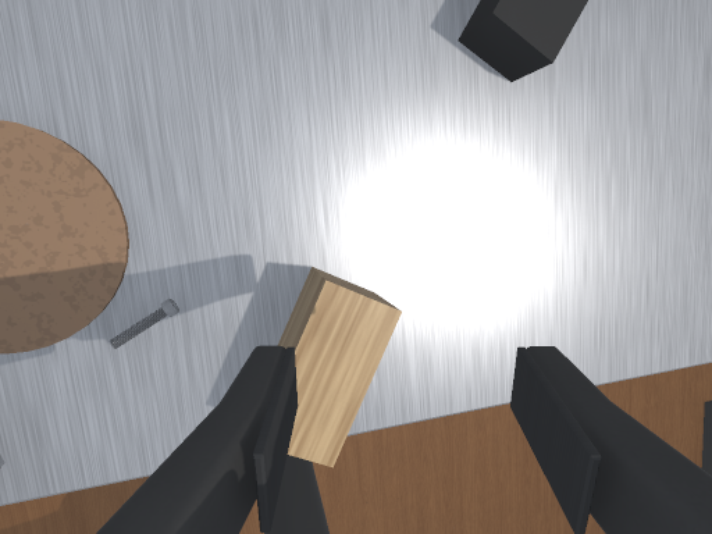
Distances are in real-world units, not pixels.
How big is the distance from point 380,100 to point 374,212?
0.175ft

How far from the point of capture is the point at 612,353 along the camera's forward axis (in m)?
0.267

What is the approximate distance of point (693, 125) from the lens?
25.9cm

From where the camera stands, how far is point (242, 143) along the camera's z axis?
0.667 feet

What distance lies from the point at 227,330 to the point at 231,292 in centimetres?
1.8

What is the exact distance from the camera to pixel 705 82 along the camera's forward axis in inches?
10.12

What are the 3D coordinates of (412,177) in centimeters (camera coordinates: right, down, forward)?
(2.8, -4.5, 22.4)

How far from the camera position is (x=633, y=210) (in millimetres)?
257

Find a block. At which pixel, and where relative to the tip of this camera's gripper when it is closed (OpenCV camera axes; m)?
(334, 359), offset (-0.020, 0.012, 0.078)

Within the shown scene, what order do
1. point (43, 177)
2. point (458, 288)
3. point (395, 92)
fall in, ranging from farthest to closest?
point (458, 288) → point (395, 92) → point (43, 177)

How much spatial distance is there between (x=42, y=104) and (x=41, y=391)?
123 millimetres

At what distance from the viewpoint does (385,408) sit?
23.7 cm

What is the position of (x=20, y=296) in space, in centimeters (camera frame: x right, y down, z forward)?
(-14.1, 1.3, 18.7)

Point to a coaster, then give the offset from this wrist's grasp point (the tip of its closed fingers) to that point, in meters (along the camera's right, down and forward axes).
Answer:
(54, 239), offset (-0.138, -0.037, 0.082)

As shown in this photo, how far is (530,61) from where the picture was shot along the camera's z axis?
206mm

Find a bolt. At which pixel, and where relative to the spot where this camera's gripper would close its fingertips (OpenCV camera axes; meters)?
(146, 323), offset (-0.104, -0.001, 0.093)

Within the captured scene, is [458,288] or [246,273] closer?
[246,273]

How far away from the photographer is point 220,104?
0.199m

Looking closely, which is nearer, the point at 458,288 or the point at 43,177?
the point at 43,177

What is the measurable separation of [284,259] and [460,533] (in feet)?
4.362
